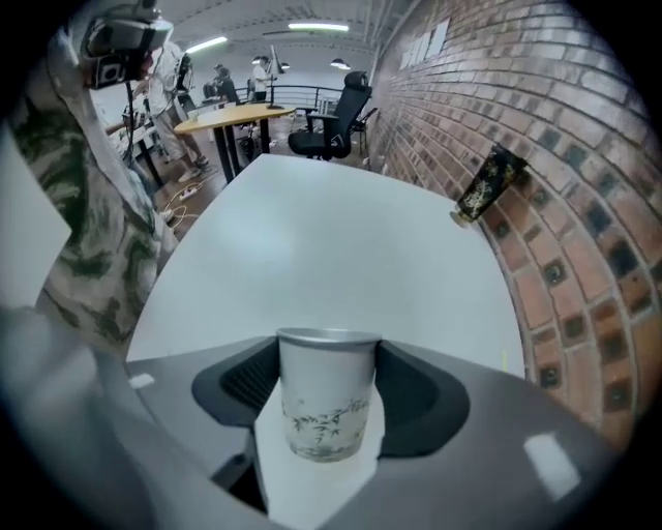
Query: What's the z-distance of the white worktop @ column 331, row 228 from the camera (cm)?
Result: 23.4
Query: Looking at this photo, what's the depth of the cup @ column 326, row 405 (cm)?
Result: 6.9
Query: Estimate depth: the surface at column 337, row 380. Give it in cm.
Result: 7.1
Query: Give an estimate of the distance between the cup @ column 326, row 405 and the surface at column 461, row 204. Give it in cm.
Result: 47.3
Query: I want the one farther from the camera, the surface at column 325, row 182 or the surface at column 420, row 258.
Result: surface at column 325, row 182
Query: Camera distance of the surface at column 379, row 240 (cm)?
Result: 23.5
